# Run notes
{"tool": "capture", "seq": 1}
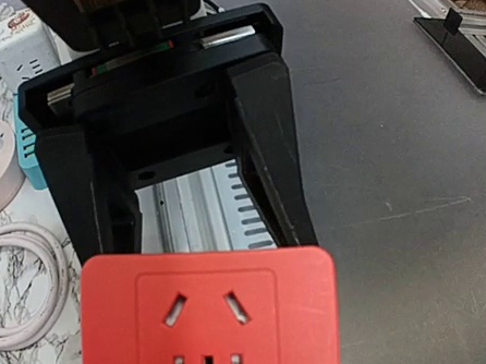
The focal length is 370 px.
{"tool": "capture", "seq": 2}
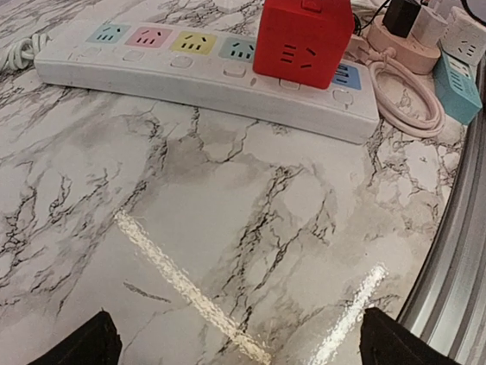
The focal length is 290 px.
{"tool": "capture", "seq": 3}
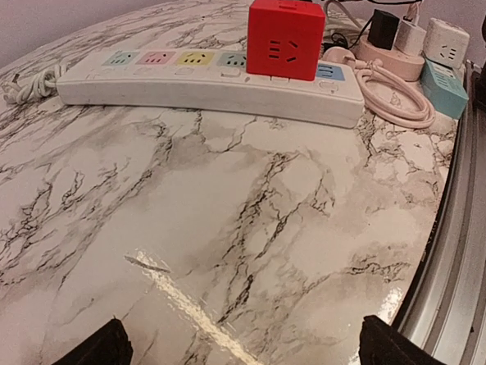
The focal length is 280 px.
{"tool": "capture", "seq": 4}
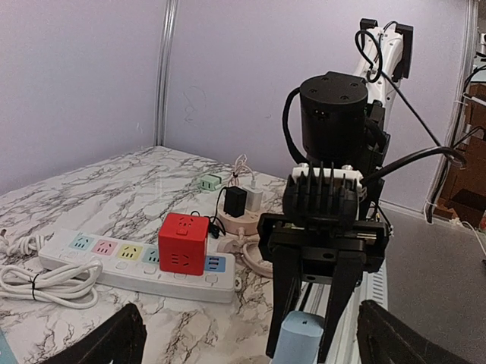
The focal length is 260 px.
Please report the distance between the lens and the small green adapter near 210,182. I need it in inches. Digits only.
25.5
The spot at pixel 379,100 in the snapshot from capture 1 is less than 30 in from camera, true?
Yes.
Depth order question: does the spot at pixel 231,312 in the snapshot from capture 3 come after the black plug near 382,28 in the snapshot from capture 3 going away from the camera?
No.
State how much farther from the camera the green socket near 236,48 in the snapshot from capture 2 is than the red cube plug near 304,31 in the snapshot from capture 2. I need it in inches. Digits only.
2.4
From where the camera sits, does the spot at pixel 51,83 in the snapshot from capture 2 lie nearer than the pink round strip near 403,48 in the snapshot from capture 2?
Yes.
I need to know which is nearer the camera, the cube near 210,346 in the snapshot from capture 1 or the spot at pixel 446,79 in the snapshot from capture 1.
cube near 210,346 in the snapshot from capture 1
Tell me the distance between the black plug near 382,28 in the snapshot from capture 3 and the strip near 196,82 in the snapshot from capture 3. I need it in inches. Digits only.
10.3
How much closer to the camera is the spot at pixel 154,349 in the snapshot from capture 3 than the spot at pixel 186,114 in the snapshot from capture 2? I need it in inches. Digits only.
4.3
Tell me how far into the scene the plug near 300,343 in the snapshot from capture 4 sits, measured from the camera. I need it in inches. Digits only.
5.3
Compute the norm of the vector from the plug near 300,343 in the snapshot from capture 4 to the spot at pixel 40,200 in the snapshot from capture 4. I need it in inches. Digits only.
24.3
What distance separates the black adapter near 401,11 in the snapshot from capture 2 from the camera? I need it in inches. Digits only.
10.5
